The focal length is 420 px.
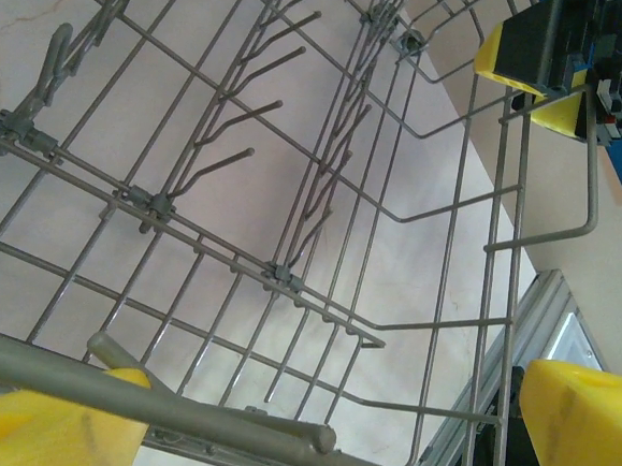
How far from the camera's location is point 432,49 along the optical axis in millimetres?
622

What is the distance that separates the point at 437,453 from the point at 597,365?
0.40 m

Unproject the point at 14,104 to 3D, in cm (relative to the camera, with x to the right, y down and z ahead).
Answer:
(-18.9, -8.2, 27.0)

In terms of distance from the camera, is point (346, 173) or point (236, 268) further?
point (346, 173)

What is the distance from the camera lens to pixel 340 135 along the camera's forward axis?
0.43 m

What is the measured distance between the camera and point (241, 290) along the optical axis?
1.080ft

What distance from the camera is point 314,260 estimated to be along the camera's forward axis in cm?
37.9

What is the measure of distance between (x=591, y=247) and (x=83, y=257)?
654mm

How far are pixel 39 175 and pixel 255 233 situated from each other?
155 millimetres

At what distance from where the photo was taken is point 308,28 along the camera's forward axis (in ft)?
1.43

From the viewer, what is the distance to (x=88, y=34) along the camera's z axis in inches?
11.68

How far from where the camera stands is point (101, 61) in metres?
0.30

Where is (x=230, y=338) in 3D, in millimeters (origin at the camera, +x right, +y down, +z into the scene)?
(-60, 79, 318)

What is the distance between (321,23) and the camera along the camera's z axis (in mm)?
450

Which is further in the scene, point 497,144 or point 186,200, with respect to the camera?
point 497,144

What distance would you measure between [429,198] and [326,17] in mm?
233

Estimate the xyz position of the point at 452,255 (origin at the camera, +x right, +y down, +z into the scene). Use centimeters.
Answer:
(16.8, 2.6, 49.6)

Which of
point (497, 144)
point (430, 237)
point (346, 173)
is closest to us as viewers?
point (346, 173)

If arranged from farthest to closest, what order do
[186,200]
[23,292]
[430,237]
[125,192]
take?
[430,237], [186,200], [125,192], [23,292]

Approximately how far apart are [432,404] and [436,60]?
1.579 ft

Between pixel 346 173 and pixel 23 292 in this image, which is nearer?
pixel 23 292

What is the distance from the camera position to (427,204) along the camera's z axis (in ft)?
1.60

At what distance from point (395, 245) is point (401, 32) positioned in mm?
270
